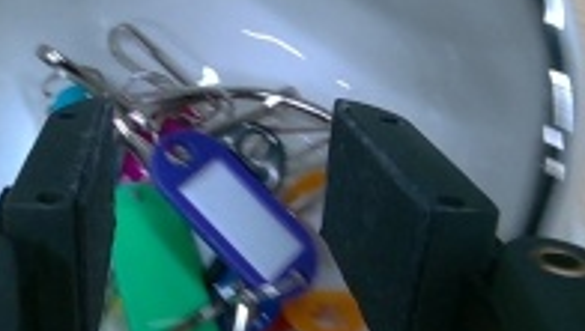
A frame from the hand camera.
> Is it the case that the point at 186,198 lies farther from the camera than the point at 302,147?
no
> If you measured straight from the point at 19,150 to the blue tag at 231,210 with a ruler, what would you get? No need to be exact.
Estimated: 2 inches.
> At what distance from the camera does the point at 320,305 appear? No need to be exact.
Roughly 6 inches.
